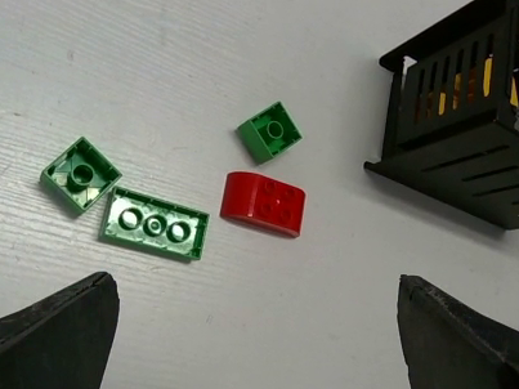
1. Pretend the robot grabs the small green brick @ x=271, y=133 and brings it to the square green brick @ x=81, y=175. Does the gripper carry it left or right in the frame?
Left
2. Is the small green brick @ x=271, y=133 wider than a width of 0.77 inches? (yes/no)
Yes
